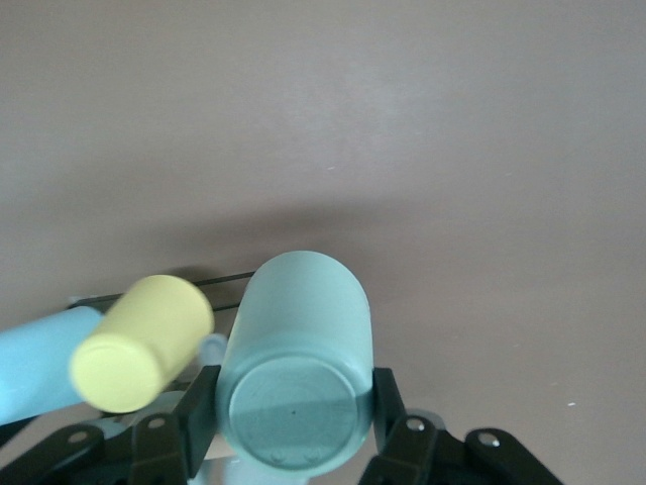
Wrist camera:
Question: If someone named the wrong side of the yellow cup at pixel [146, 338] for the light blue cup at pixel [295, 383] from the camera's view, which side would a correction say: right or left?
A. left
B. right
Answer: B

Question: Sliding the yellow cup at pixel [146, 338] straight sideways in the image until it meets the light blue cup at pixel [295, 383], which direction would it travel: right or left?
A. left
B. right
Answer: B

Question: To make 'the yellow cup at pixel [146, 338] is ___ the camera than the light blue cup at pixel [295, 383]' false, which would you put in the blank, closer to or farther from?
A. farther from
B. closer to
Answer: B

